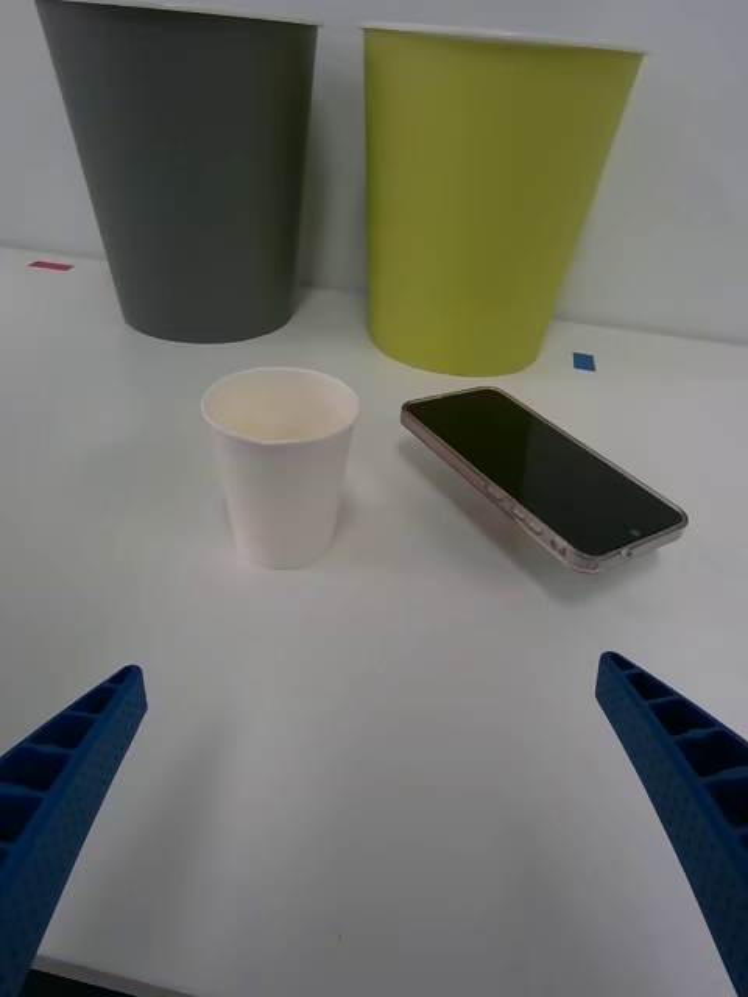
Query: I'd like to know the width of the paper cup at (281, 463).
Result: Around 5.8 cm across.
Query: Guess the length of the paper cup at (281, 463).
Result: Somewhere around 10.1 cm.
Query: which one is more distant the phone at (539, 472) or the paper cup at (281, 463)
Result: The farther one is the phone.
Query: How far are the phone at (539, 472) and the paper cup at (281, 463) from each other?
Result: Straight line: 14.8 cm.
